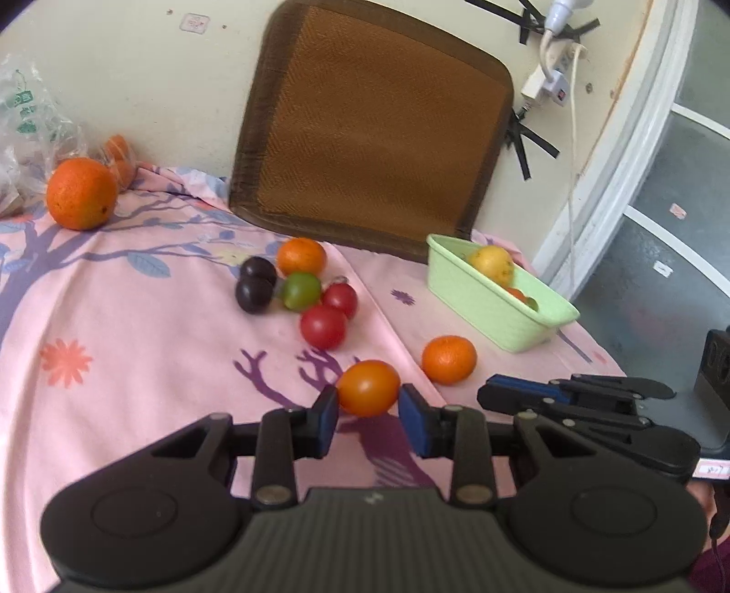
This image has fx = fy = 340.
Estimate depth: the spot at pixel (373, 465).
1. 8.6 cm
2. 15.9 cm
2
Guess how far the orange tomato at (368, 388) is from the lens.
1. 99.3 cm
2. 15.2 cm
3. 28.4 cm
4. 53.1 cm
2
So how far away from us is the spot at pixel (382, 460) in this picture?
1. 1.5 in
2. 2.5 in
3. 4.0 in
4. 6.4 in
4
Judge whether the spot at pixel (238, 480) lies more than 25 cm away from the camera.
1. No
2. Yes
1
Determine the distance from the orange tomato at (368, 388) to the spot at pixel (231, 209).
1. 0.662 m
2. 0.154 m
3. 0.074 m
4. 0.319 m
4
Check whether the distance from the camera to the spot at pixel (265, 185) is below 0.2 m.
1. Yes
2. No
2
